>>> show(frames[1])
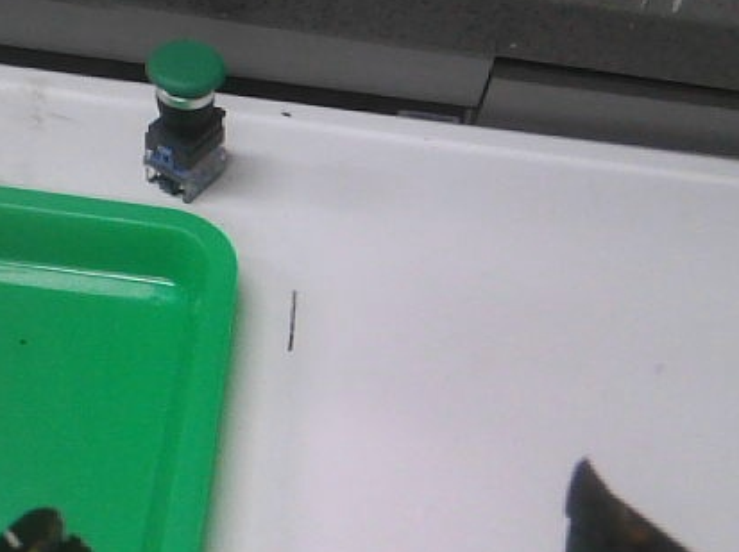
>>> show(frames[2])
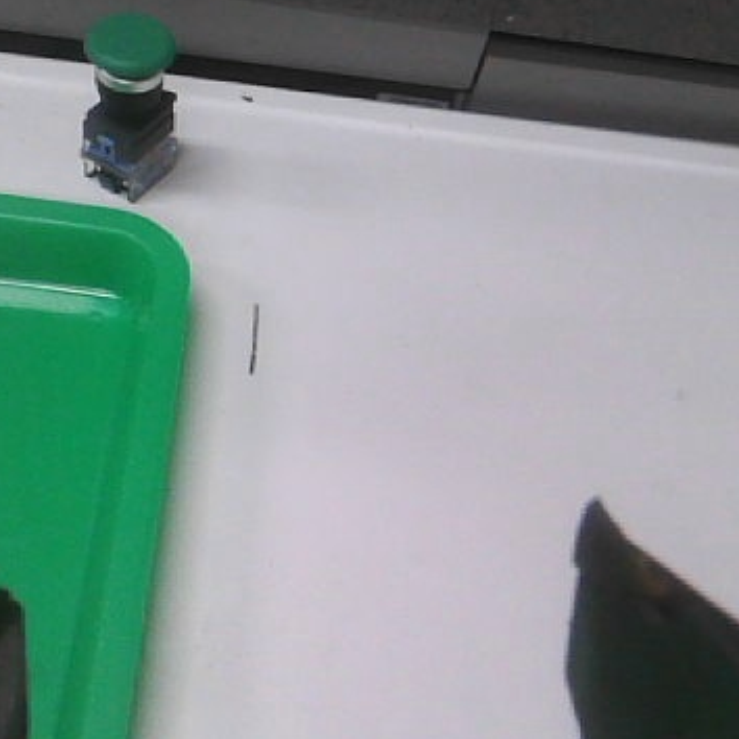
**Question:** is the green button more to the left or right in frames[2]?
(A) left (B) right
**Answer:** (A) left

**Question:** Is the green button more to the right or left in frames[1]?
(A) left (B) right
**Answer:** (A) left

